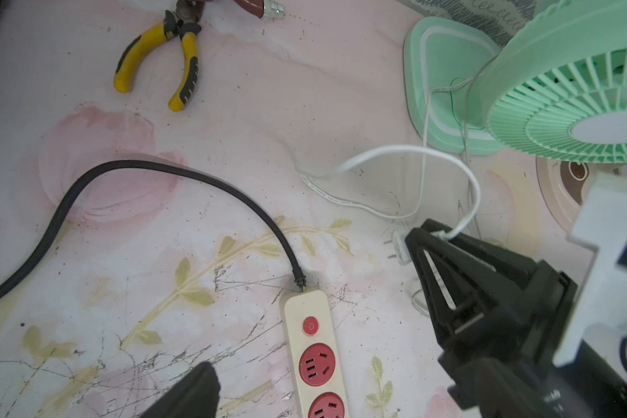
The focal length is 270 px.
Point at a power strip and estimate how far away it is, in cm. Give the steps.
Position in the image: (316, 368)
Endpoints: (295, 387), (342, 379)
Size in pixels = √((342 - 295)² + (387 - 379)²) = 48 px
Real size ≈ 4.7 cm
Distance = focal length · real size / size in pixels = 270 · 4.7 / 48 = 26.4 cm
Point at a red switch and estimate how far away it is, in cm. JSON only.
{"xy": [310, 323], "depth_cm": 27.0}
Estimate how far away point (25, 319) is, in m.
0.225
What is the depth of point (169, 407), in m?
0.068
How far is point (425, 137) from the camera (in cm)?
37.9
